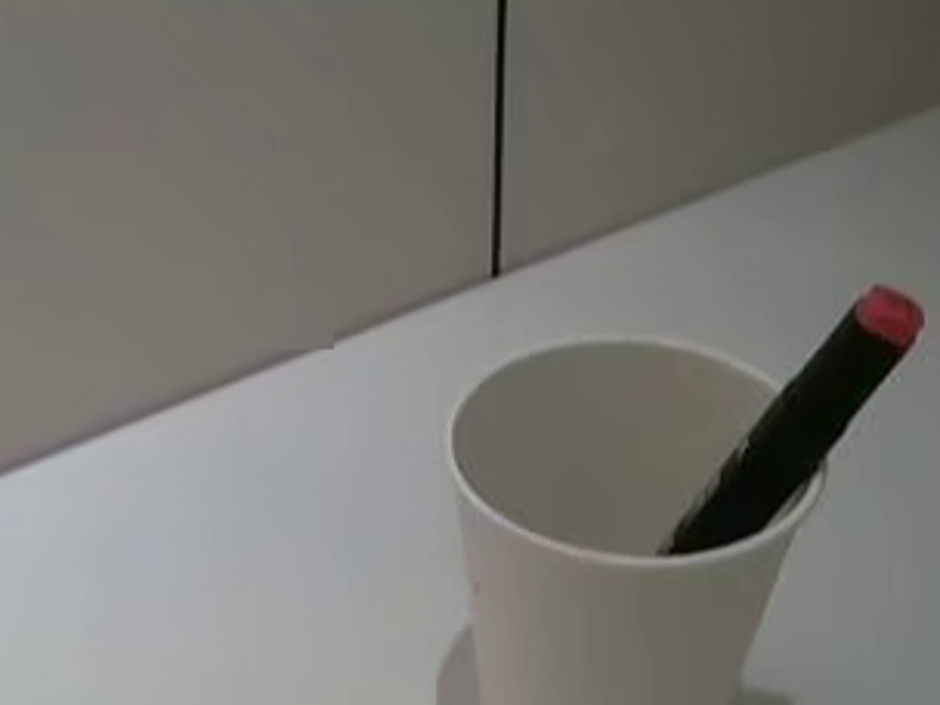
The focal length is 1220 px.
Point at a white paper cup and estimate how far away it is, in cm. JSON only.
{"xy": [619, 585], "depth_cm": 29.6}
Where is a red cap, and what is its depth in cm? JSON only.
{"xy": [888, 316], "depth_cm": 26.6}
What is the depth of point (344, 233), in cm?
54.1
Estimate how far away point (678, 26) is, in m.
0.585
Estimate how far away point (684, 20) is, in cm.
58.6
